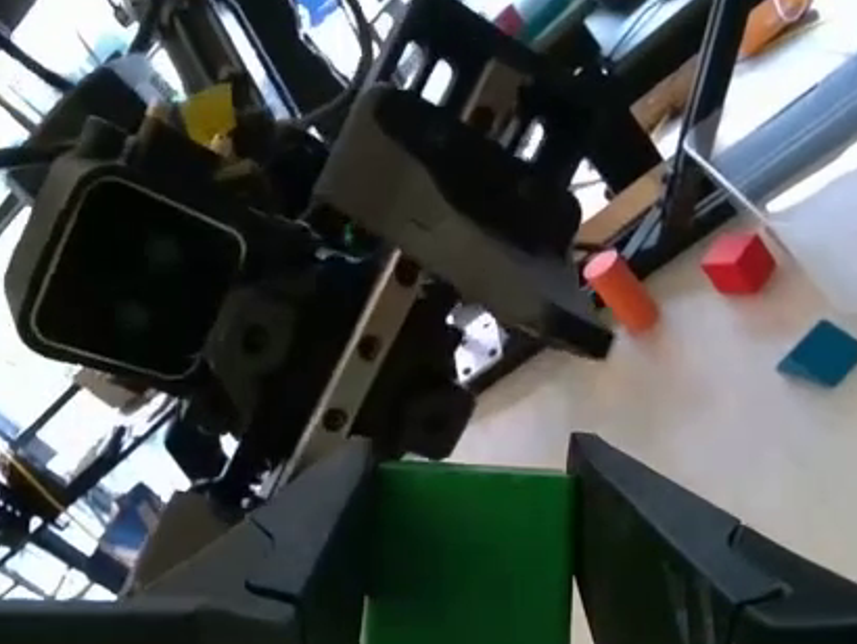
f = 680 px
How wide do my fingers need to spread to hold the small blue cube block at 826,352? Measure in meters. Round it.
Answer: 0.03 meters
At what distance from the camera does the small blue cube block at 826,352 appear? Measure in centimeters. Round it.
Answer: 37 centimeters
